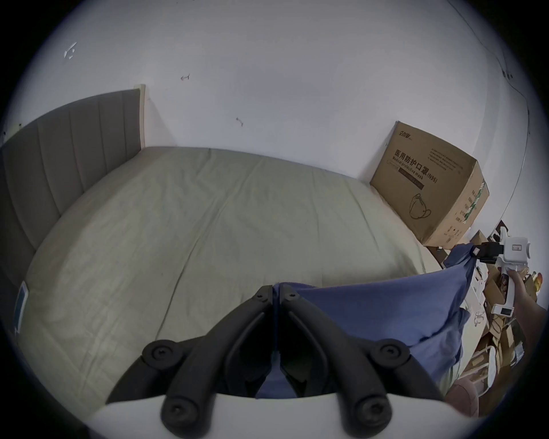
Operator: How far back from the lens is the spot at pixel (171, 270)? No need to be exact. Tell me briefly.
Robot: 258 millimeters, roughly.
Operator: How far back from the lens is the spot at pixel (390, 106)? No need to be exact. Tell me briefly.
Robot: 676 millimeters, roughly.
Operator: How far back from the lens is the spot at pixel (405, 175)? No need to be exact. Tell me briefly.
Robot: 713 millimeters, roughly.
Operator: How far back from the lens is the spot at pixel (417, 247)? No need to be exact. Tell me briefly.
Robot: 529 millimeters, roughly.
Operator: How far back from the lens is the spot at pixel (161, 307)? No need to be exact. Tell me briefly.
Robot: 202 millimeters, roughly.
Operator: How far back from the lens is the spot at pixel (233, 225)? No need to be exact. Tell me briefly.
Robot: 388 millimeters, roughly.
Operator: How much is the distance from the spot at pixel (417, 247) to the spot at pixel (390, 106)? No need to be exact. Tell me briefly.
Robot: Straight line: 846 millimeters.
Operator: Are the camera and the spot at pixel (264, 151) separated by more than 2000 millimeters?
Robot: no
